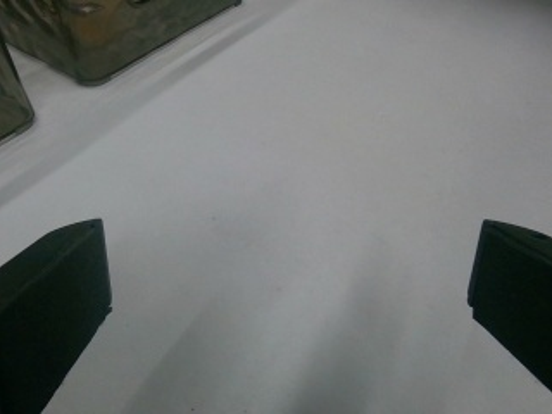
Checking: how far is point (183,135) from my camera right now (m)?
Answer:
~0.182 m
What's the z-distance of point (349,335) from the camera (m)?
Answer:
~0.131 m
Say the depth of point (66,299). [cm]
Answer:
~6.8 cm
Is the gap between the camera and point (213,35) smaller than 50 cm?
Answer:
yes
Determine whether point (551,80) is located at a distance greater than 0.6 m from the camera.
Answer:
no
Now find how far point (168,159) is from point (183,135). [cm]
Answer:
~1.8 cm
